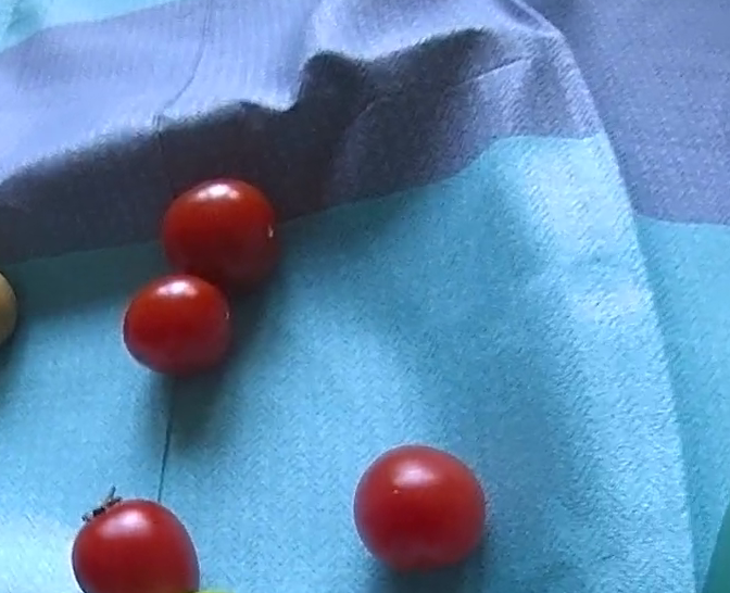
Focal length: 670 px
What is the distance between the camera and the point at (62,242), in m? about 0.193m
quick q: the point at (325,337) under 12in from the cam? yes
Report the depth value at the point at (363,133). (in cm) about 18.0cm
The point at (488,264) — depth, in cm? about 15.6cm
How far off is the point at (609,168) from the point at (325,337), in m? about 0.085m
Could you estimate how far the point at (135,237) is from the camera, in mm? about 193mm
